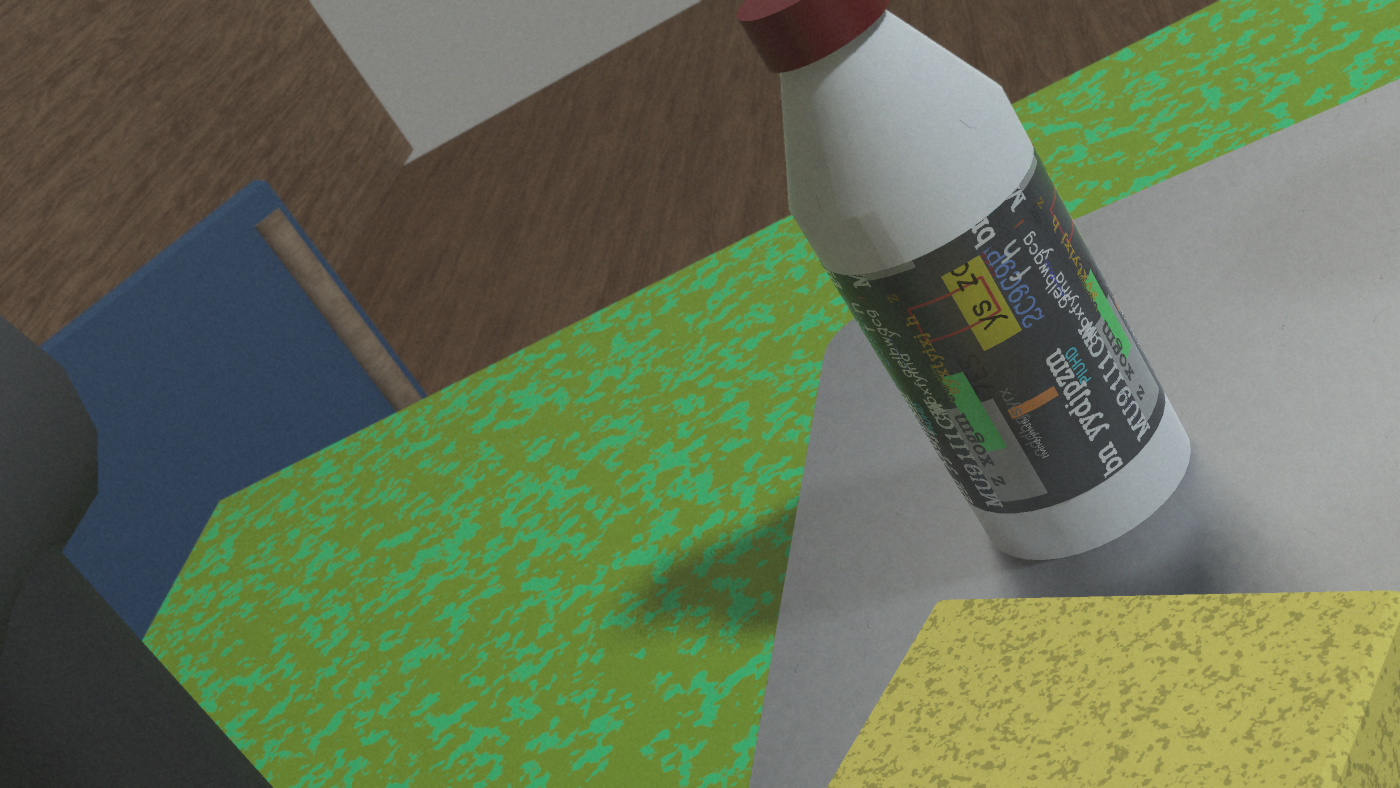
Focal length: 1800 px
Q1. Ranking pixel (580, 247) and the bottle near (968, 277) by distance from the camera, which comes out farther?
A1. Pixel (580, 247).

Q2. What's the distance from my viewpoint to pixel (195, 115) (inches)?
A2. 171.7 inches.

Q3. hey which is further back, pixel (83, 487) or pixel (297, 454)
A3. Pixel (297, 454).

Q4. Give me the depth of pixel (868, 165). Give it in inches.
A4. 14.8 inches.

Q5. Guess how far pixel (1067, 309) is from the lens. Give it in inches.
A5. 15.5 inches.

Q6. Let me know the depth of pixel (66, 762). Give it in inches.
A6. 12.3 inches.

